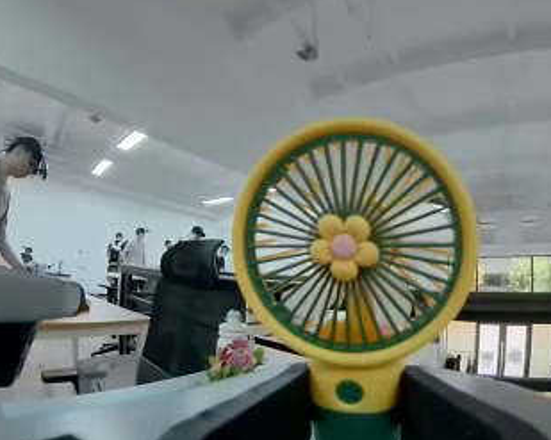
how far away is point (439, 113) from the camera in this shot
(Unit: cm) 337.8 cm
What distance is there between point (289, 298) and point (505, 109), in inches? 177.3 in
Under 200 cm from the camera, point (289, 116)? no
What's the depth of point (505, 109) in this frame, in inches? 109.5 in
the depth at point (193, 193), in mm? 5979 mm
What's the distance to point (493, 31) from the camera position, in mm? 1885 mm
